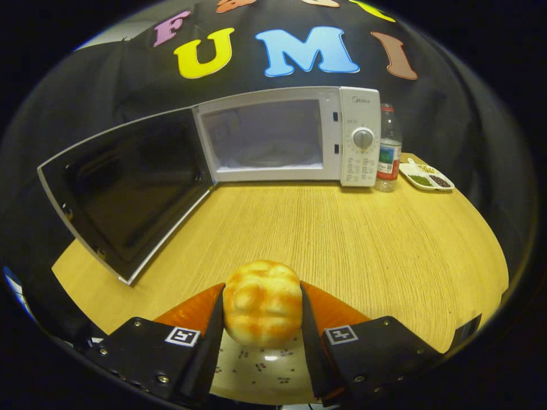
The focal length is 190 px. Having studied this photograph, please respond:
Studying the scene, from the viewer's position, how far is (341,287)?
20.5 cm

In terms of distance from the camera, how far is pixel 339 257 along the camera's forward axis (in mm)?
246

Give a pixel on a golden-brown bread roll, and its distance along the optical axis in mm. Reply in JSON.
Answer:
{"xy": [262, 302], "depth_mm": 102}

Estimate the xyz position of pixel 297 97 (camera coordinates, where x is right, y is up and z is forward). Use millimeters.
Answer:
(47, 225, 283)

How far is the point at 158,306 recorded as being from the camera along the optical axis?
197mm

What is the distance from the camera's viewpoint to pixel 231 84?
0.58 metres

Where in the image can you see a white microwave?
(286, 136)

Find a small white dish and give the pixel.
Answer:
(425, 176)

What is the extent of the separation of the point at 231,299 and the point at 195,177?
1.173 ft

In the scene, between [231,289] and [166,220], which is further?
[166,220]

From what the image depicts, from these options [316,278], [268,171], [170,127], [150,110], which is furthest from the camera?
[150,110]

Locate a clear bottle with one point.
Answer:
[388, 148]

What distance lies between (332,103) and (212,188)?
0.36m

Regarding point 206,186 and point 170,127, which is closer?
point 170,127

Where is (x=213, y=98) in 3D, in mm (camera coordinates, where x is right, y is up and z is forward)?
(-239, 514, 632)

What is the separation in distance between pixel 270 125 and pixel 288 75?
385mm

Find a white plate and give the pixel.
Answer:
(258, 369)

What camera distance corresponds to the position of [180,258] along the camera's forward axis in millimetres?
281

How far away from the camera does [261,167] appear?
43.0 centimetres

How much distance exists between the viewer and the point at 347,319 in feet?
0.26

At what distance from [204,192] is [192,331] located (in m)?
0.41

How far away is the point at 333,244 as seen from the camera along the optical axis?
269 millimetres

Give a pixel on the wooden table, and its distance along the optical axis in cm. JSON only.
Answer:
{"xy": [350, 245], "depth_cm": 26.3}
